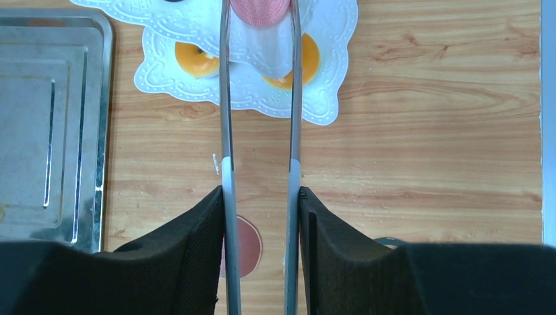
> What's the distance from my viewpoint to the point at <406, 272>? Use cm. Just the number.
3.4
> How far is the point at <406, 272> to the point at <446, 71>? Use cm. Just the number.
37.0
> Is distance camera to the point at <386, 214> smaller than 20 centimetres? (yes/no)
no
